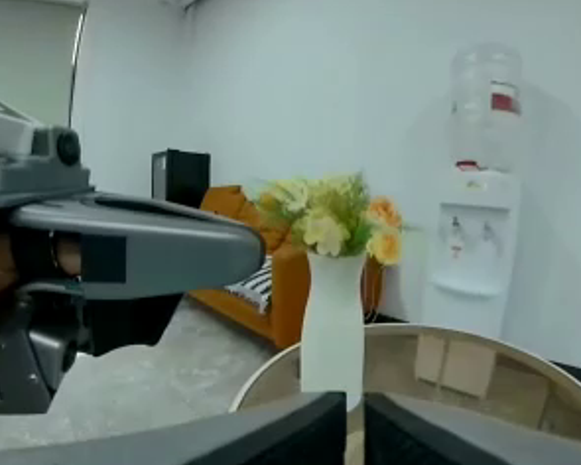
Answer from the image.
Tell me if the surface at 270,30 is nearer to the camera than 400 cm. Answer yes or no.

Yes.

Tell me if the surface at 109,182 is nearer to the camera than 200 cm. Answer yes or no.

No.

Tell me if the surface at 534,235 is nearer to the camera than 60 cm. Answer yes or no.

No.

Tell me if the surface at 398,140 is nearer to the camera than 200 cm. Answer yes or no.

Yes.

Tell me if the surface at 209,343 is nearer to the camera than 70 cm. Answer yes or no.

No.

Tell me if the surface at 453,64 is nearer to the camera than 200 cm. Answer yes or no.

Yes.

